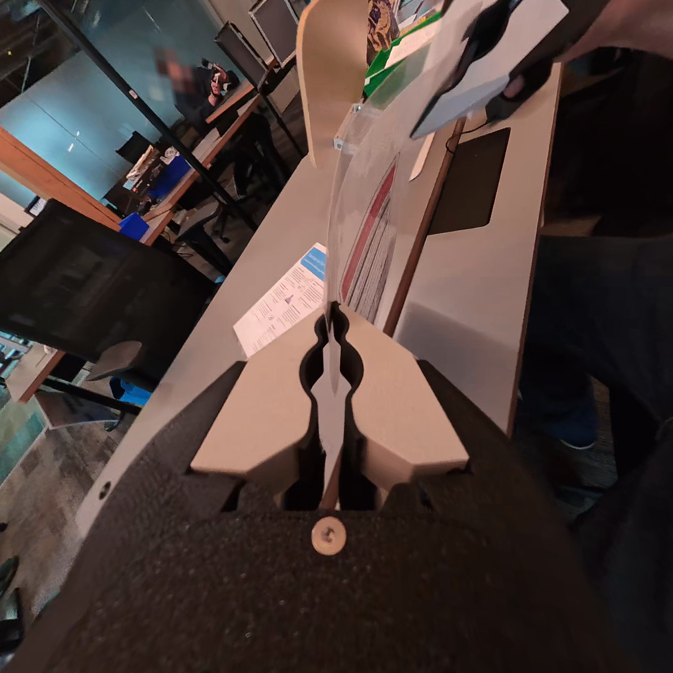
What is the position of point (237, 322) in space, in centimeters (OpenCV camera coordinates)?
(-23.4, -3.5, 68.7)

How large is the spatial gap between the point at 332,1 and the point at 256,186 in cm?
340.0

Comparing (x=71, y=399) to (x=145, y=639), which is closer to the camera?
(x=145, y=639)

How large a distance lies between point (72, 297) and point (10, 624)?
2.003m

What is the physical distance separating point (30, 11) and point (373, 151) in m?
5.002

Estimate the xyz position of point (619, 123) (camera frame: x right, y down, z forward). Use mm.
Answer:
(883, -667, 904)

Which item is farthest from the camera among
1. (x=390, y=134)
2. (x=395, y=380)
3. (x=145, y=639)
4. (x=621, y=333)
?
(x=621, y=333)

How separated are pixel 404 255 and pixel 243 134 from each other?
86.51 inches

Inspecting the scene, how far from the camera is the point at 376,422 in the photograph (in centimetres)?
7.5

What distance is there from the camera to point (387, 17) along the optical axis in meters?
1.046

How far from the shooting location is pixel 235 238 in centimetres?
296.6

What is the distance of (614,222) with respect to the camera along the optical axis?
1.015 meters

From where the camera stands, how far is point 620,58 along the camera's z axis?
41.30 inches

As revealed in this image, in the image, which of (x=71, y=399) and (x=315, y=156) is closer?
(x=315, y=156)

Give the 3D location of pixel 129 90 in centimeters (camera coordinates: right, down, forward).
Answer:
(-100.7, -119.9, 139.8)

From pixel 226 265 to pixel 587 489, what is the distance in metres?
1.272

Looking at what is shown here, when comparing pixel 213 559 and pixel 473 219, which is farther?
pixel 473 219

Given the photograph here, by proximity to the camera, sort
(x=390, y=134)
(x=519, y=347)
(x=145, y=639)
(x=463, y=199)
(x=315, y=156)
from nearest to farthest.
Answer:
1. (x=145, y=639)
2. (x=390, y=134)
3. (x=519, y=347)
4. (x=463, y=199)
5. (x=315, y=156)

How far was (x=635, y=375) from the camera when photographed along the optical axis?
378mm

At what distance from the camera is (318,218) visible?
2.449 feet

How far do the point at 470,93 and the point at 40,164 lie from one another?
2820mm

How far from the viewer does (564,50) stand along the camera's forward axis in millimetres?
180

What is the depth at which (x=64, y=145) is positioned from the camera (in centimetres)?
298.6
